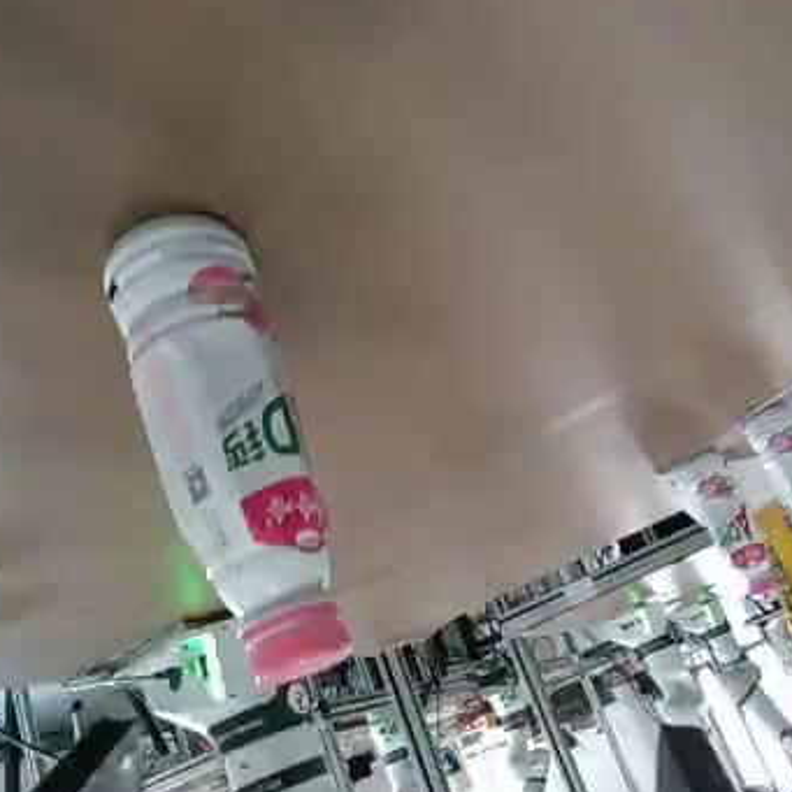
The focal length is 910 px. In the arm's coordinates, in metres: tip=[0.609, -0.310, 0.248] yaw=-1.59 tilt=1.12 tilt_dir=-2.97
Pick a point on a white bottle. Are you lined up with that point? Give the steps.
White bottle: at (182, 296)
Spot straight below the gripper: above the image
Error right in the image ≈ -0.032 m
Error up in the image ≈ -0.163 m
Image right, in the arm's axes = (cos(yaw), sin(yaw)) = (cos(-1.59), sin(-1.59)) = (-0.019, -1.000)
Image up, in the arm's axes = (-sin(yaw), cos(yaw)) = (1.000, -0.019)
Move = error right * image right + error up * image up = -0.032 * (-0.019, -1.000) + (-0.163) * (1.000, -0.019) = (-0.162, 0.035) m
New position = tip + move = (0.609, -0.310) + (-0.162, 0.035) = (0.447, -0.275) m
Distance to move = sqrt((-0.162)^2 + 0.035^2) = 0.166 m
Lined up (within 0.02 m)? 0.166 >= 0.02, so no
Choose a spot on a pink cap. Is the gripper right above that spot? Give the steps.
Pink cap: at (296, 642)
Spot straight below the gripper: above the image
Error right in the image ≈ -0.035 m
Error up in the image ≈ -0.183 m
Image right, in the arm's axes = (cos(yaw), sin(yaw)) = (cos(-1.59), sin(-1.59)) = (-0.019, -1.000)
Image up, in the arm's axes = (-sin(yaw), cos(yaw)) = (1.000, -0.019)
Move = error right * image right + error up * image up = -0.035 * (-0.019, -1.000) + (-0.183) * (1.000, -0.019) = (-0.182, 0.038) m
New position = tip + move = (0.609, -0.310) + (-0.182, 0.038) = (0.427, -0.272) m
Distance to move = sqrt((-0.182)^2 + 0.038^2) = 0.186 m
Lined up (within 0.02 m)? 0.186 >= 0.02, so no
